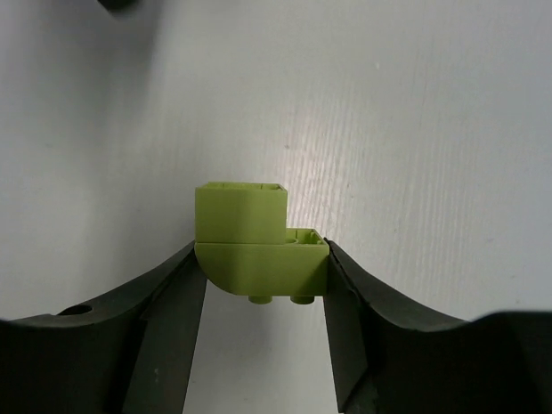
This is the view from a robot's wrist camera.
I'd like to know which is nearer the camera: point column 320, row 291 or point column 286, row 172. point column 320, row 291
I'm checking: point column 486, row 47 further than 40 cm from the camera? no
What distance separates point column 380, row 75 from point column 320, row 291? 18.9 cm
